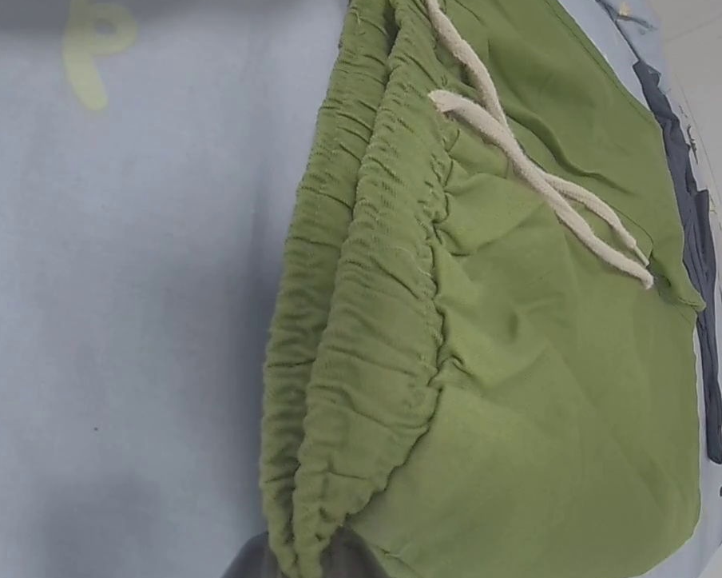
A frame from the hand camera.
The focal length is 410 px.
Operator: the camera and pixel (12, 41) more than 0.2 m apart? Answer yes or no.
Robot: no
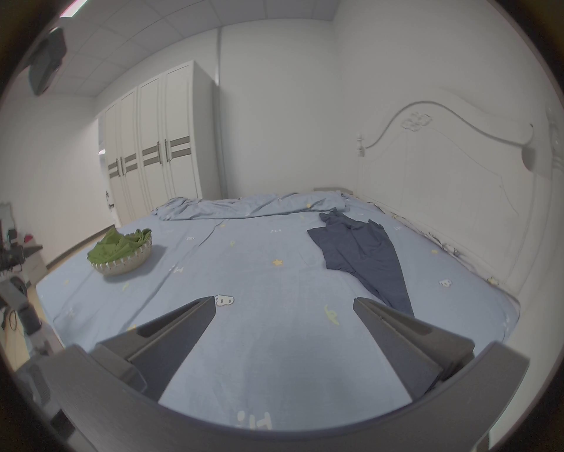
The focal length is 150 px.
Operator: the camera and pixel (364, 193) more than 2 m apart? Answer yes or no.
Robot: no
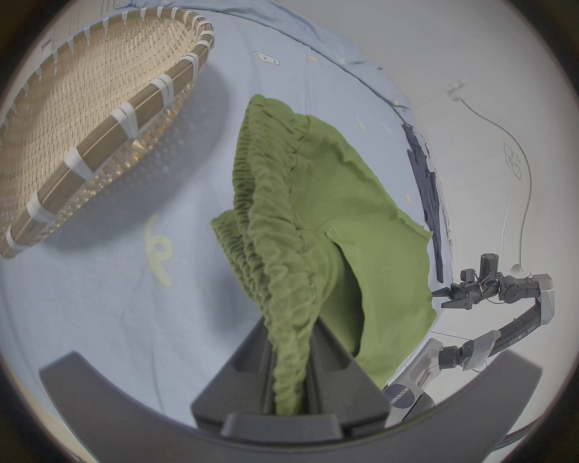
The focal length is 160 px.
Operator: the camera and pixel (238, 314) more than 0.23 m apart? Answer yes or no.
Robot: no
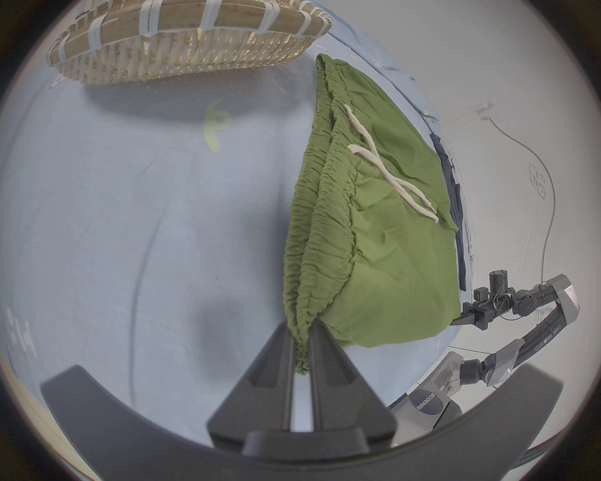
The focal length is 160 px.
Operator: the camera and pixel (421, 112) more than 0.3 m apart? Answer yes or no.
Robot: yes
